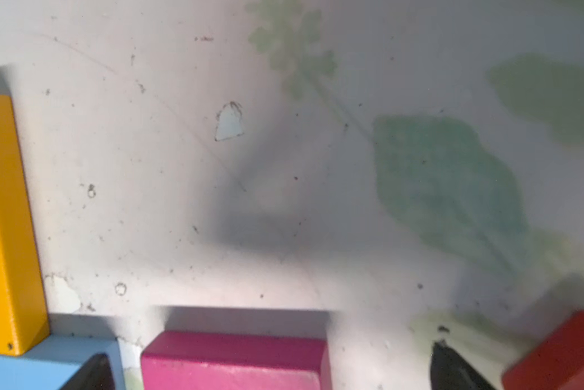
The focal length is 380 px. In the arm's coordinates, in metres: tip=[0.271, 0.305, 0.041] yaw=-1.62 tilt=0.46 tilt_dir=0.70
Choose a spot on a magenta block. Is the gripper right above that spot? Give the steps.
Magenta block: at (236, 389)
Going straight down, the gripper lands at: (289, 303)
Gap right in the picture ≈ -0.012 m
Gap up in the picture ≈ -0.022 m
Picture right, in the arm's axes = (cos(yaw), sin(yaw)) = (cos(-1.62), sin(-1.62)) = (-0.049, -0.999)
Picture up, in the arm's axes = (-sin(yaw), cos(yaw)) = (0.999, -0.049)
Move = gap right * picture right + gap up * picture up = -0.012 * (-0.049, -0.999) + (-0.022) * (0.999, -0.049) = (-0.021, 0.013) m
Target = tip + move = (0.271, 0.305) + (-0.021, 0.013) = (0.250, 0.318) m
Length of the move = sqrt((-0.021)^2 + 0.013^2) = 0.025 m
Lined up (within 0.02 m)? 0.025 >= 0.02, so no
